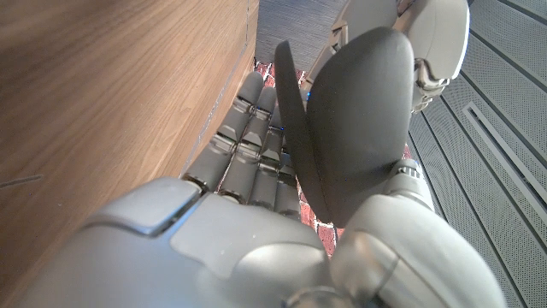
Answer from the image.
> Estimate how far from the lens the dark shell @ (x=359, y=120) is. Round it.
The dark shell @ (x=359, y=120) has a depth from the camera of 9 centimeters.
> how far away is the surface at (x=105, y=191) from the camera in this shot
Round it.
The camera is separated from the surface at (x=105, y=191) by 18 centimeters.
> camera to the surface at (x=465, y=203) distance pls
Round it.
The surface at (x=465, y=203) is at a depth of 126 centimeters.
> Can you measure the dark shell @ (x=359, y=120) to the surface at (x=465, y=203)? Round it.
The direct distance between the dark shell @ (x=359, y=120) and the surface at (x=465, y=203) works out to 171 centimeters.
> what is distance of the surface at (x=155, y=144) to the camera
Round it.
The estimated depth of the surface at (x=155, y=144) from the camera is 25 centimeters.
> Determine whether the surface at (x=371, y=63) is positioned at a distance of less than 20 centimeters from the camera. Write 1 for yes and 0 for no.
1
